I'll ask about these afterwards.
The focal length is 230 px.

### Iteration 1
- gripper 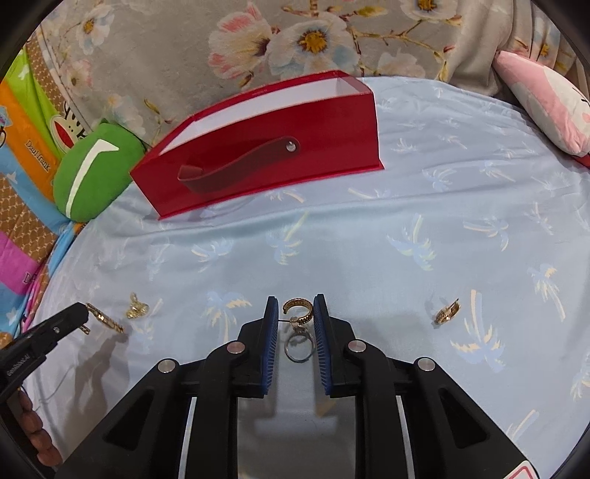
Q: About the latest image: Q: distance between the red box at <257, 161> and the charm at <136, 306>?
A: About 203 millimetres.
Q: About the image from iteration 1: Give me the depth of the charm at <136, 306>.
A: Depth: 194 millimetres.

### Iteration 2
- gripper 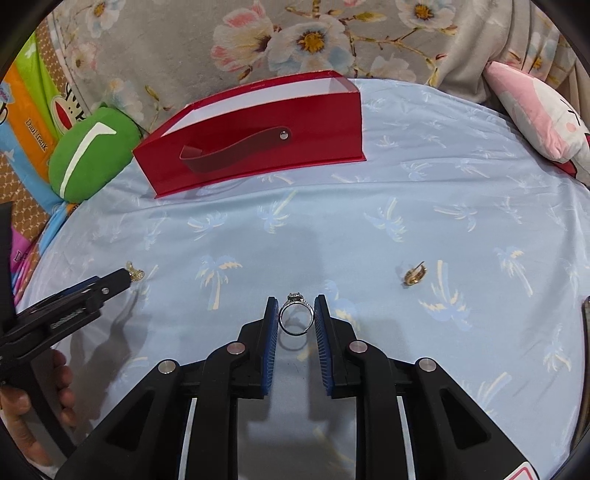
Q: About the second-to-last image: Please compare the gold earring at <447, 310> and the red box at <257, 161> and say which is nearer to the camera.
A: The gold earring, it seems.
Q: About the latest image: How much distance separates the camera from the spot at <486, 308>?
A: Somewhere near 119 millimetres.
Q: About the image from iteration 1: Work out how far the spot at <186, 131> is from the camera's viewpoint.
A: The depth is 380 millimetres.
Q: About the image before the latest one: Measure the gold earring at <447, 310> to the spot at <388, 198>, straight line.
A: Roughly 119 millimetres.
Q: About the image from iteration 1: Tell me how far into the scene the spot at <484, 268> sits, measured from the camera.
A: Roughly 127 millimetres.
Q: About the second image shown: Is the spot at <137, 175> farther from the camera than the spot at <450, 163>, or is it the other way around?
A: The more distant is the spot at <137, 175>.
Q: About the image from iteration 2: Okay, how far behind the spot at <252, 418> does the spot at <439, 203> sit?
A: That's about 88 millimetres.
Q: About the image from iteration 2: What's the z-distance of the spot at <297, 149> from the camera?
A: The camera is 266 millimetres from the spot at <297, 149>.
